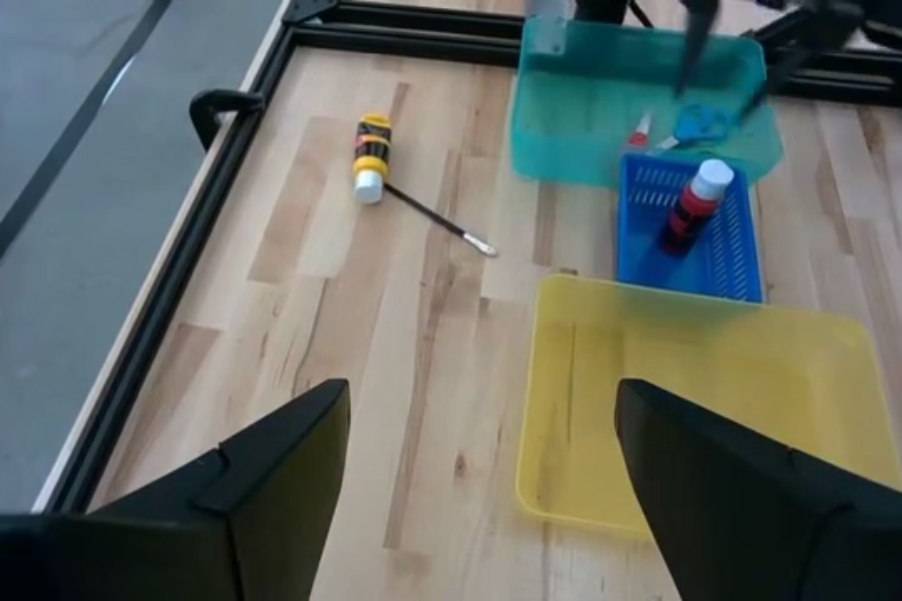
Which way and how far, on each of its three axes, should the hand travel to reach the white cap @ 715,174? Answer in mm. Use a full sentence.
In gripper coordinates, the offset from the fingertips to the white cap @ 715,174 is 217 millimetres to the right, 6 millimetres up and 356 millimetres forward.
